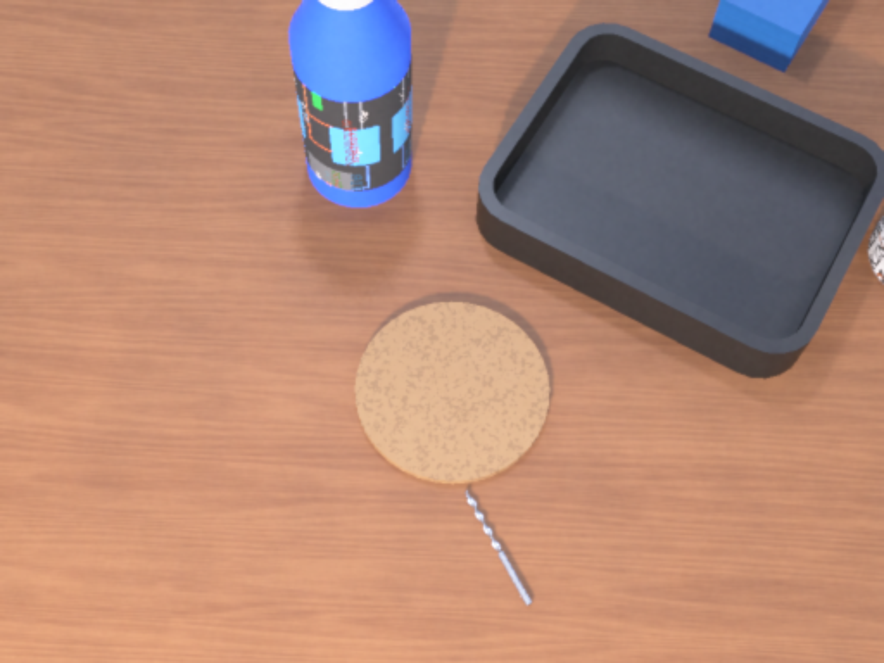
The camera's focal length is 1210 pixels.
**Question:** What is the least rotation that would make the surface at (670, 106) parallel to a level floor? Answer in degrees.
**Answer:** 0

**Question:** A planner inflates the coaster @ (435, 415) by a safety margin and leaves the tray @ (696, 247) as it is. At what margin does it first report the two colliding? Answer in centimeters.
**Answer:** 3.2

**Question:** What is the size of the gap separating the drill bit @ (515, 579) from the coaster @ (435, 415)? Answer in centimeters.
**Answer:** 0.4

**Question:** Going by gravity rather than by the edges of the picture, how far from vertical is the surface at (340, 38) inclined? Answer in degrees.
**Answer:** 26

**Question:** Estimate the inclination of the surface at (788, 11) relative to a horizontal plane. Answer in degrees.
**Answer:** 0

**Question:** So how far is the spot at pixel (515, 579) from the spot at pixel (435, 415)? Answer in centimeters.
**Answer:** 8.4

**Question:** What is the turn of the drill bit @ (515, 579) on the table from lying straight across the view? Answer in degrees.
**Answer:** 62

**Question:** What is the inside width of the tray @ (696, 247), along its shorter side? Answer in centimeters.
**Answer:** 12.3

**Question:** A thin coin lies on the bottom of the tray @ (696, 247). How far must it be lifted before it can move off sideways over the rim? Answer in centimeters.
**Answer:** 2.2

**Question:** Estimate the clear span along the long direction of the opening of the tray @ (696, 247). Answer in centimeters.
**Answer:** 16.2

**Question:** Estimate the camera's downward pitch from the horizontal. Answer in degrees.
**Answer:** 64

